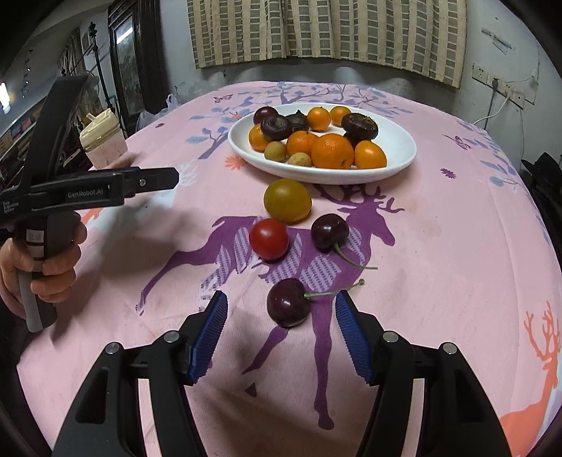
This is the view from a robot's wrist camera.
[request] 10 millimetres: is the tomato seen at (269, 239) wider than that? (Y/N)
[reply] Y
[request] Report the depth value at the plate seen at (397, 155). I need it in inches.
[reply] It's about 9.6 inches away.
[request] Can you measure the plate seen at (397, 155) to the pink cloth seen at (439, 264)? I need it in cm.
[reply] approx 16.6 centimetres
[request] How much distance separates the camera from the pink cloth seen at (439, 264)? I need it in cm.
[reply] Its depth is about 14.9 centimetres.
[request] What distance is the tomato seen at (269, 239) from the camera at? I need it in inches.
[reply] Around 6.1 inches.
